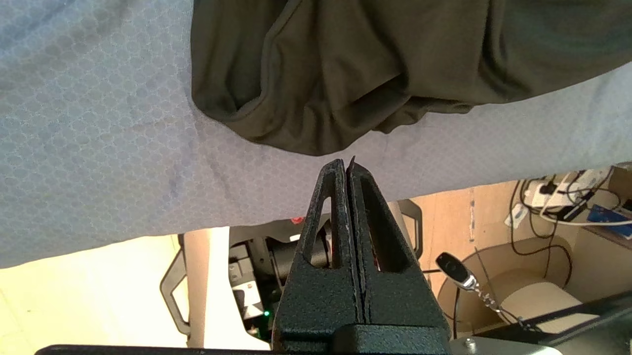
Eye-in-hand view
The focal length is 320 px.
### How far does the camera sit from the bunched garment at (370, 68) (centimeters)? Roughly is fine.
22

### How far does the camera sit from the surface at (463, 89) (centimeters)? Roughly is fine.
23

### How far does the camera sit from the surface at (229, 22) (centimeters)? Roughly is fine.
19

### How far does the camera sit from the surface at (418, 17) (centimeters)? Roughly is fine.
20

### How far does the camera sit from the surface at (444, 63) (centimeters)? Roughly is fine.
22

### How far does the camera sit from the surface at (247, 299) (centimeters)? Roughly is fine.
71

